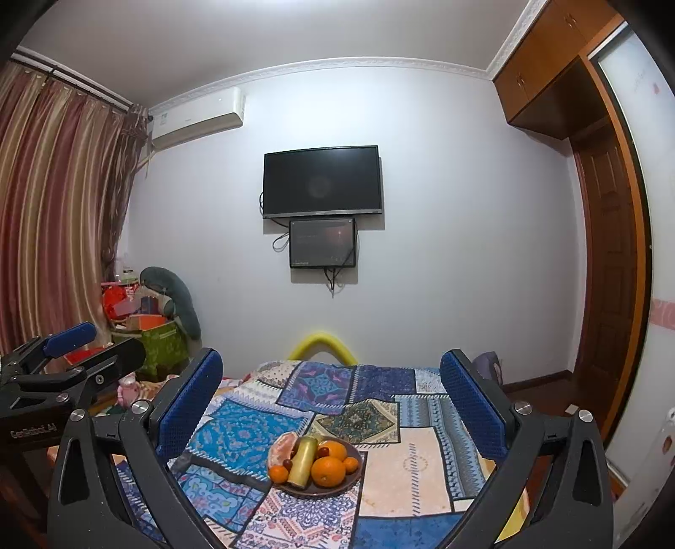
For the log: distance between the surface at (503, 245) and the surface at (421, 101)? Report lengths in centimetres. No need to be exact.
115 centimetres.
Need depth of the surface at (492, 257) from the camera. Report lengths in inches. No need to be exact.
58 inches.
